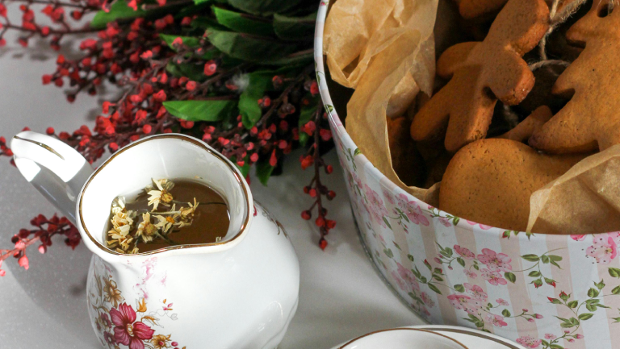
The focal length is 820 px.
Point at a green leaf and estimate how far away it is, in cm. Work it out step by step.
Location: (249, 46)
Edges: (207, 38), (294, 51)
Size in the image = √((294 - 207)² + (51 - 38)²) = 88 px
True size ≈ 4.5 cm
Distance = focal length · true size / size in the image = 820 · 4.5 / 88 = 41.9 cm
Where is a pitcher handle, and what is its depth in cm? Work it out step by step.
Location: (52, 168)
Edges: (19, 133), (77, 197)
Size in the image = √((77 - 19)² + (197 - 133)²) = 86 px
True size ≈ 3.4 cm
Distance = focal length · true size / size in the image = 820 · 3.4 / 86 = 32.4 cm
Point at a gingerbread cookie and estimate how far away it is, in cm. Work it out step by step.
Location: (499, 180)
Edges: (439, 198), (584, 156)
Size in the image = √((584 - 439)² + (198 - 156)²) = 151 px
True size ≈ 6.0 cm
Distance = focal length · true size / size in the image = 820 · 6.0 / 151 = 32.6 cm
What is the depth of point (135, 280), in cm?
30.9
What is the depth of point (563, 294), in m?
0.31
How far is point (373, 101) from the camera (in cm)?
35.4
